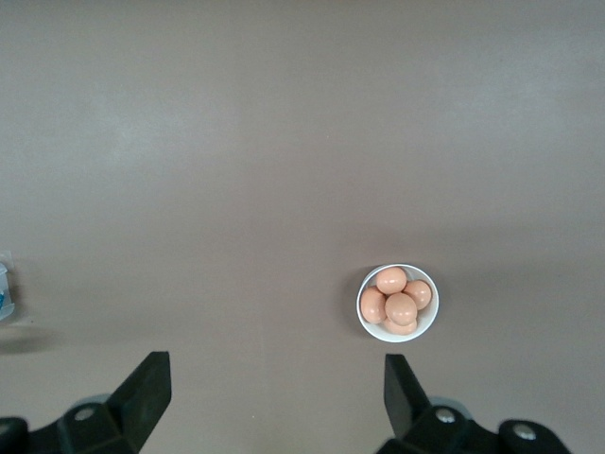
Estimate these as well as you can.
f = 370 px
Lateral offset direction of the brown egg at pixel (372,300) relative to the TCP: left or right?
right
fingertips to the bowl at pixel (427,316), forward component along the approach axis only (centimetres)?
35.4 centimetres
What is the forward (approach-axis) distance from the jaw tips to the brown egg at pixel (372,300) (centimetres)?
35.0 centimetres
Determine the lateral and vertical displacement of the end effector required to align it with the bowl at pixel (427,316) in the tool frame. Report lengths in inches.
7.6 inches right and 4.3 inches down
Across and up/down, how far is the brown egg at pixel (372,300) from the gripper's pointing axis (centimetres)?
11.1 centimetres right and 8.4 centimetres down
